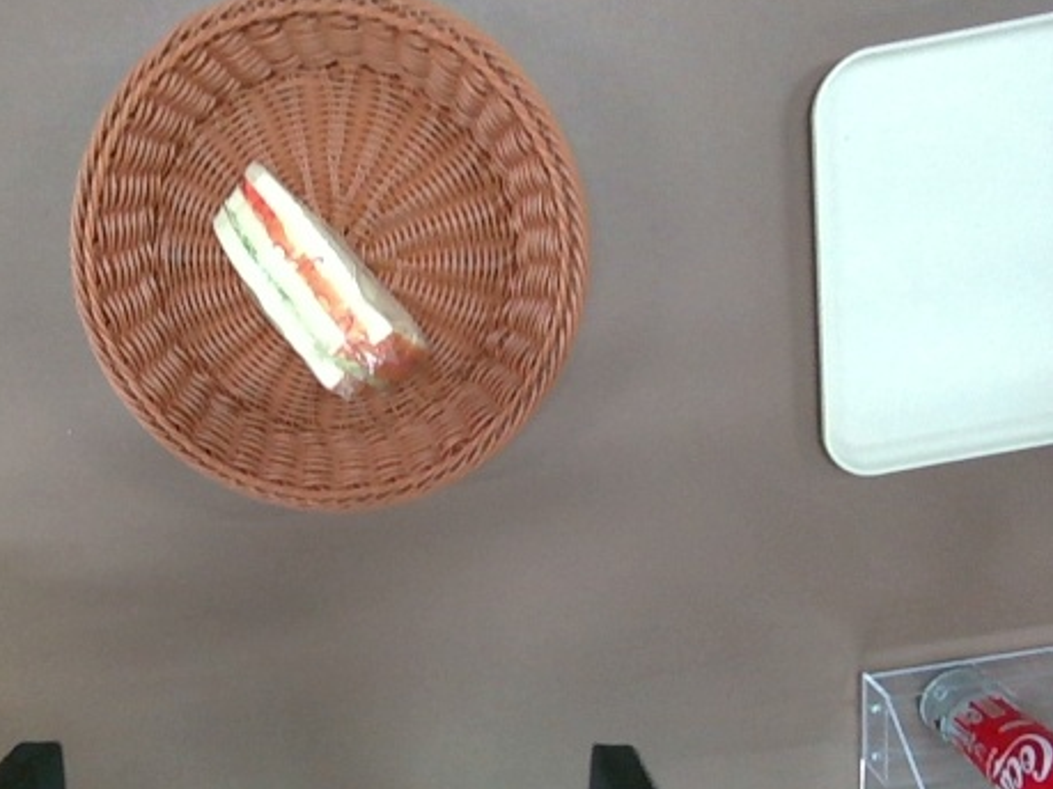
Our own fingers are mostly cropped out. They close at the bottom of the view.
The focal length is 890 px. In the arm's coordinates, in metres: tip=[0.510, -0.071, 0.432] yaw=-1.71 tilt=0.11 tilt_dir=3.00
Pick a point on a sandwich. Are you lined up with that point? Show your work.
Sandwich: at (322, 278)
Spot straight below the gripper: (378, 373)
Error right in the image ≈ -0.027 m
Error up in the image ≈ 0.067 m
Image right, in the arm's axes = (cos(yaw), sin(yaw)) = (cos(-1.71), sin(-1.71)) = (-0.139, -0.990)
Image up, in the arm's axes = (-sin(yaw), cos(yaw)) = (0.990, -0.139)
Move = error right × image right + error up × image up = -0.027 × (-0.139, -0.990) + 0.067 × (0.990, -0.139) = (0.070, 0.017) m
New position = tip + move = (0.510, -0.071) + (0.070, 0.017) = (0.580, -0.054) m
Distance to move = √(0.070² + 0.017²) = 0.072 m
Lined up (within 0.02 m)? 0.072 ≥ 0.02, so no
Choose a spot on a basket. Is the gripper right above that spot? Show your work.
Basket: at (157, 368)
Spot straight below the gripper: (378, 373)
Error right in the image ≈ -0.135 m
Error up in the image ≈ 0.010 m
Image right, in the arm's axes = (cos(yaw), sin(yaw)) = (cos(-1.71), sin(-1.71)) = (-0.139, -0.990)
Image up, in the arm's axes = (-sin(yaw), cos(yaw)) = (0.990, -0.139)
Move = error right × image right + error up × image up = -0.135 × (-0.139, -0.990) + 0.010 × (0.990, -0.139) = (0.029, 0.132) m
New position = tip + move = (0.510, -0.071) + (0.029, 0.132) = (0.539, 0.061) m
Distance to move = √(0.029² + 0.132²) = 0.135 m
Lined up (within 0.02 m)? 0.135 ≥ 0.02, so no
